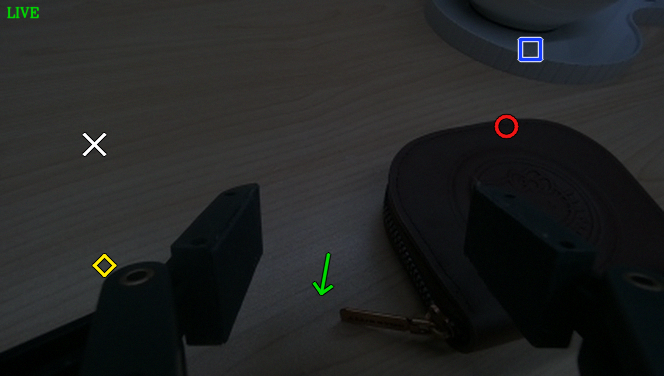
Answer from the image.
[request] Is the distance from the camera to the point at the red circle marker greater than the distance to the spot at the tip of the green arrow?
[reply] Yes
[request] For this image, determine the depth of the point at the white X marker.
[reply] About 16.7 centimetres
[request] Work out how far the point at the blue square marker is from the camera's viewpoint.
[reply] About 23.7 centimetres
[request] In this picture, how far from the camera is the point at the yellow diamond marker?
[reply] About 13.0 centimetres
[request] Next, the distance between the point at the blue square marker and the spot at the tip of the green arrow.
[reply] About 22.5 centimetres
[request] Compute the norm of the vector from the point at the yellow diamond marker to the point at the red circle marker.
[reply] About 18.4 centimetres
